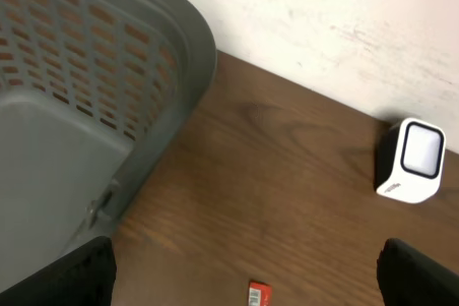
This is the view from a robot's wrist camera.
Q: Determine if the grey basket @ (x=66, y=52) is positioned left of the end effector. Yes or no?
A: yes
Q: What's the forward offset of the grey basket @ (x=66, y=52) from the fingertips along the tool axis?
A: 310 mm
